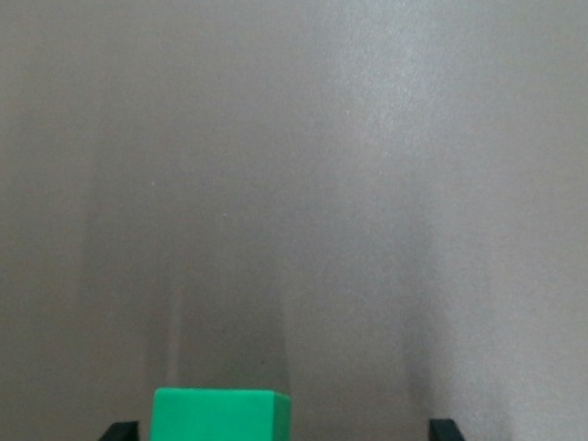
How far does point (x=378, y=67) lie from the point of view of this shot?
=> 21.4 cm.
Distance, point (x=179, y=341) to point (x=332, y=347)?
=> 5.5 cm.
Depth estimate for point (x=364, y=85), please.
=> 21.2 cm.
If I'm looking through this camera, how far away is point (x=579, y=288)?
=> 16.7 cm.
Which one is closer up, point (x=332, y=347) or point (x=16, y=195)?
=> Point (x=332, y=347).
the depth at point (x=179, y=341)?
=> 18.0 cm.
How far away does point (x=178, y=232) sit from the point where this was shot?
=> 19.7 cm.
